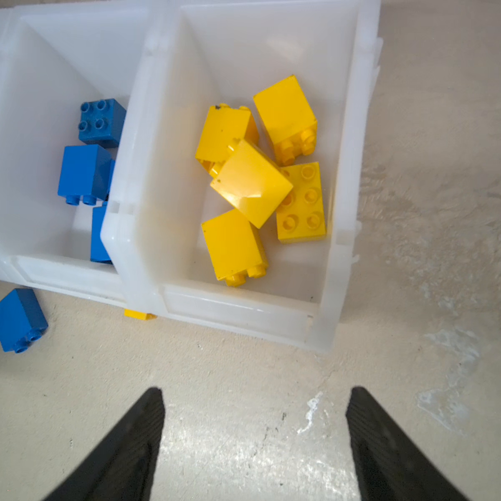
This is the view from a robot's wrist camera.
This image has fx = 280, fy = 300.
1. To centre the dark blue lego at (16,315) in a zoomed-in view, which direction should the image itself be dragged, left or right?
right
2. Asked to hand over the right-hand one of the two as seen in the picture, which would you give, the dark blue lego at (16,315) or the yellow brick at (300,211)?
the yellow brick
